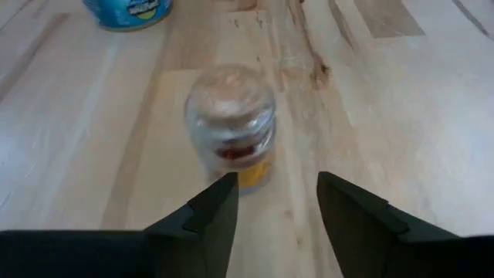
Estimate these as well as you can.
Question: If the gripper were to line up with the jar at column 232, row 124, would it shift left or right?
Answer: Aligning the TCP with the jar at column 232, row 124 requires a shift to the left.

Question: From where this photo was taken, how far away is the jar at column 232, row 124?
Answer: The jar at column 232, row 124 appears at a camera distance of 92 mm.

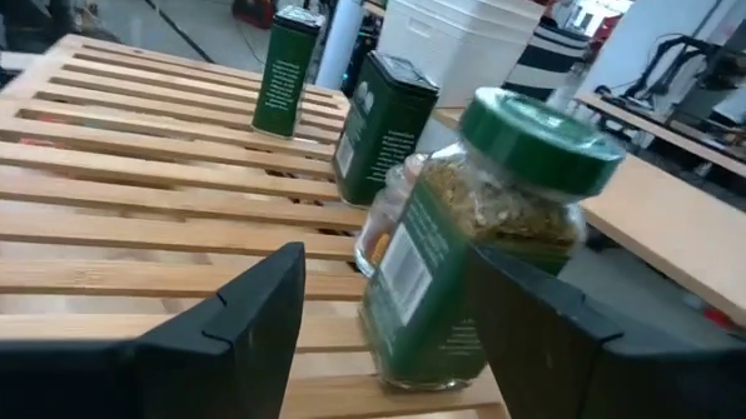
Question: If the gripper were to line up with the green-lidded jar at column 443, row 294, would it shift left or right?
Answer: Aligning the TCP with the green-lidded jar at column 443, row 294 requires a shift to the right.

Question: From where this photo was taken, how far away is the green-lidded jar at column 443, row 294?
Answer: The green-lidded jar at column 443, row 294 appears at a camera distance of 129 mm.

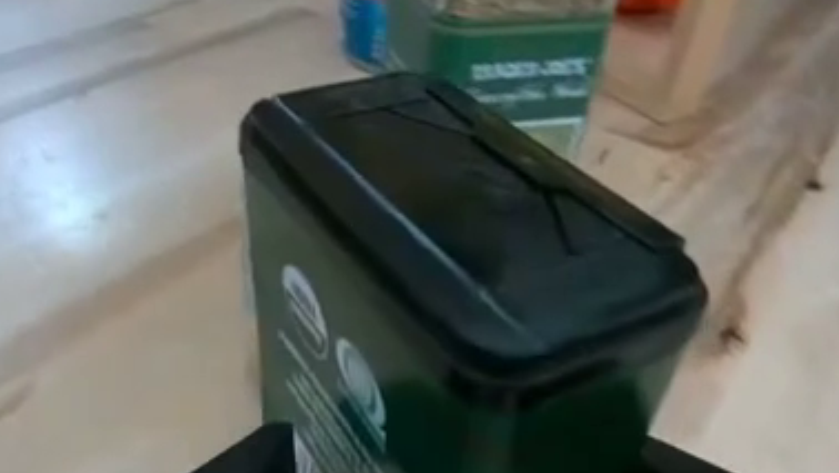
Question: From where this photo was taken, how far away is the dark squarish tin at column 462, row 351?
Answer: The dark squarish tin appears at a camera distance of 64 mm.

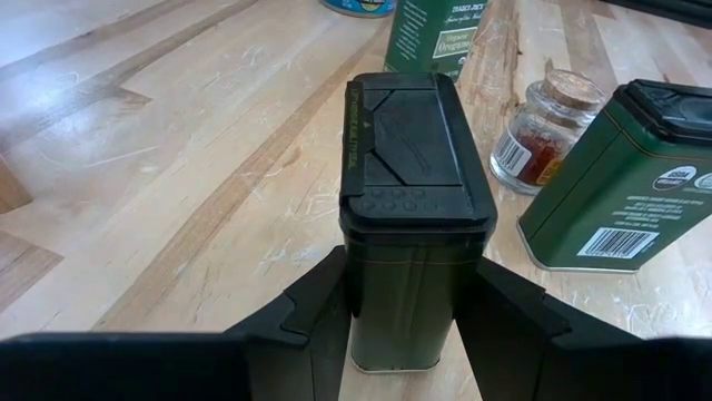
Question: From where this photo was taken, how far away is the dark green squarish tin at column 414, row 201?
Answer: The dark green squarish tin appears at a camera distance of 70 mm.

